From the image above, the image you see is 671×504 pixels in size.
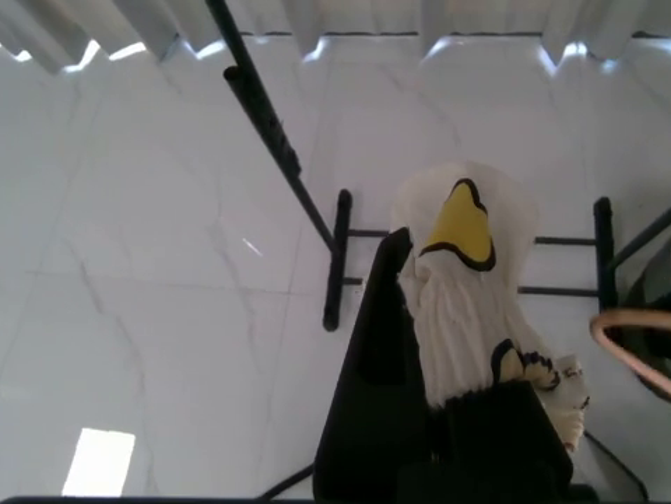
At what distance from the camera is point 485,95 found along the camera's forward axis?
1347 millimetres

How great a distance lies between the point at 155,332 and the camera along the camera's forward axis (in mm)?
1275

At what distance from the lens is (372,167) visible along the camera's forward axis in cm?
133.5

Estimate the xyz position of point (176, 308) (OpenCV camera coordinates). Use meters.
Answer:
(-0.433, 0.158, 1.289)

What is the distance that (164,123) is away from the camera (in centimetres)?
150.8

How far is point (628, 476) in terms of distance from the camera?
96.4 centimetres

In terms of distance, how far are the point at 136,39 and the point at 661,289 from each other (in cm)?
171.9

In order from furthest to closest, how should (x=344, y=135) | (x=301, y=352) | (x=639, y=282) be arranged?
(x=344, y=135) > (x=301, y=352) > (x=639, y=282)

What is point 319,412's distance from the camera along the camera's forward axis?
3.693 ft

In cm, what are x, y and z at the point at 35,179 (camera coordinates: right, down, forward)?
(-94.9, -22.9, 151.6)

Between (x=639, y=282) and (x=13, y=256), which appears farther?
(x=13, y=256)

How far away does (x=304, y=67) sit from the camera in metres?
1.491

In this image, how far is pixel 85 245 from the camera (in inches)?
55.36

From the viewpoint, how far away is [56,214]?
4.787 feet

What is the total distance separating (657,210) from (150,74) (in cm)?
163.2

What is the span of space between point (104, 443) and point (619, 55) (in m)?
1.796

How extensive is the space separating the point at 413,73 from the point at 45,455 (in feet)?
4.837

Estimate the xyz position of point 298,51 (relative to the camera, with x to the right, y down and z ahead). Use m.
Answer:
(-0.118, -0.665, 1.515)

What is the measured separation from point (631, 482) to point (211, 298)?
1.131 metres

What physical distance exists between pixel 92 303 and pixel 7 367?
0.271 m

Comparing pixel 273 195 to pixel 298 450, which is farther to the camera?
pixel 273 195

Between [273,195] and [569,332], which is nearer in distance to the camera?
[569,332]

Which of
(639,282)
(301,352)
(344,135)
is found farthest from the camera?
(344,135)
